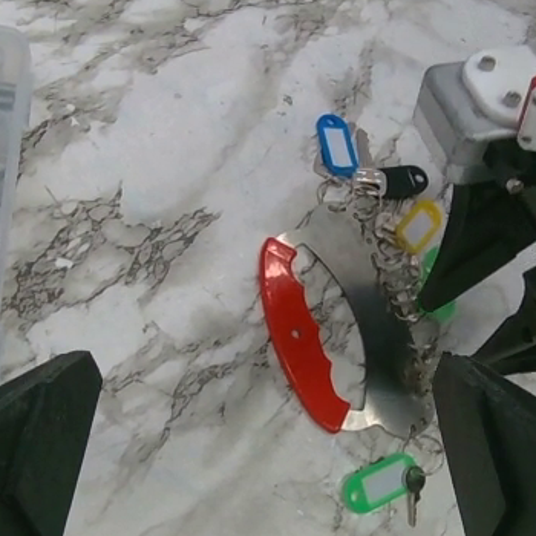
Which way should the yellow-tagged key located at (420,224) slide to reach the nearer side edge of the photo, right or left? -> right
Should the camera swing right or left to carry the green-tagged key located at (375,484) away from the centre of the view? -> left
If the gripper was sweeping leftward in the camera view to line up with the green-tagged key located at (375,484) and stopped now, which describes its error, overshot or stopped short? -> overshot
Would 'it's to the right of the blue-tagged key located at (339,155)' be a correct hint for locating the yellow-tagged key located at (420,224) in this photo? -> yes
